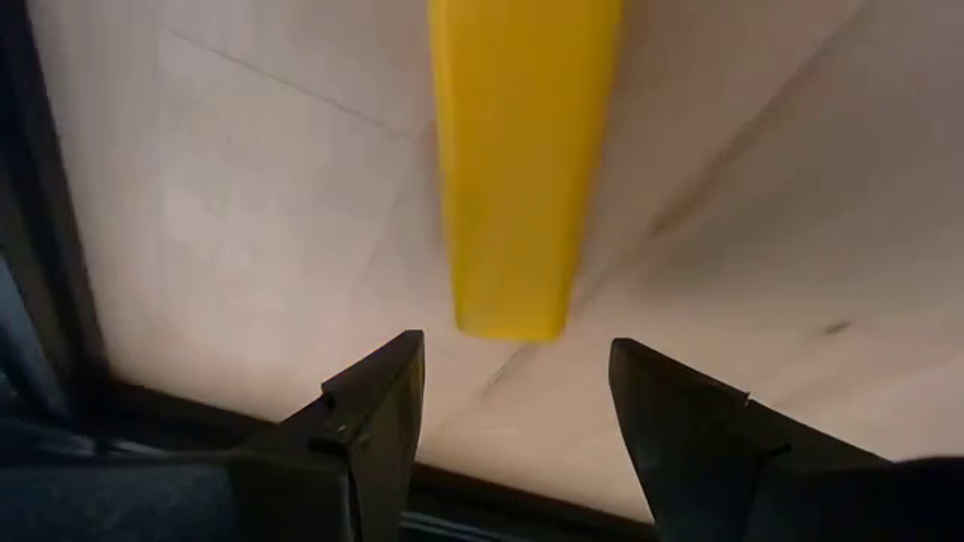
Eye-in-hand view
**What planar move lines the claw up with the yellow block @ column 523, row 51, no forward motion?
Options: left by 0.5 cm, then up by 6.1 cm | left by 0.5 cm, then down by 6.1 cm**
left by 0.5 cm, then up by 6.1 cm

